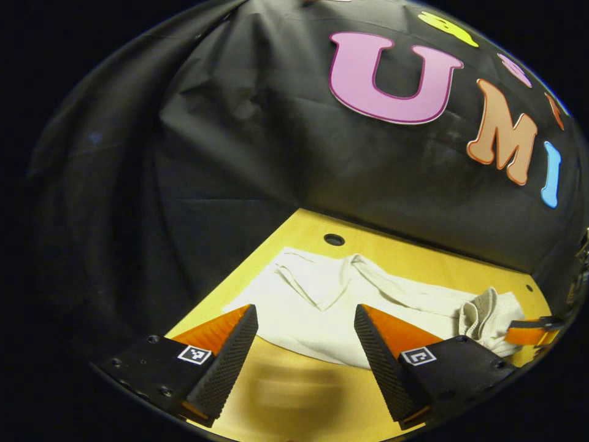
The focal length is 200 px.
Q: How far does the point at (255, 357) sit from the point at (380, 358)? (in cm)
A: 18.6
Q: Any idea how far the point at (451, 213) is from the point at (315, 167)? (in cm)
A: 40.3
Q: In this picture, how far from the camera is the point at (255, 357)? (in cm)
A: 18.7
Q: What's the camera's distance to the point at (315, 167)? (in cm)
A: 48.3
Q: What's the range from the camera to the point at (380, 358)? (in cm)
A: 7.3
Q: From where this photo was taken, how far away is the point at (176, 112)? (in cm)
A: 36.3
Q: Estimate the distance that separates the point at (333, 239) and the point at (176, 112). (in cm)
A: 56.4
